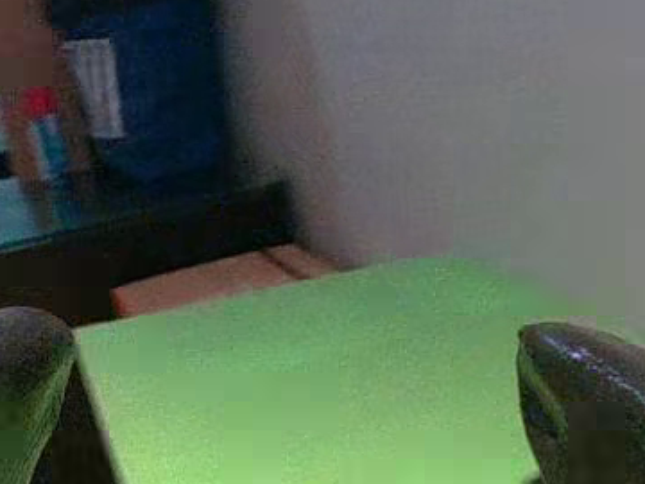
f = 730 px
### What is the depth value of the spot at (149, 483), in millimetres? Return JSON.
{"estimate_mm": 480}

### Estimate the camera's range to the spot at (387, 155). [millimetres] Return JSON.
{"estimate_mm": 921}

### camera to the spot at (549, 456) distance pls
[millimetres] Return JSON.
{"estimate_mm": 95}

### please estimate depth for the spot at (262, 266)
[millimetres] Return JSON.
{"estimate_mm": 1123}

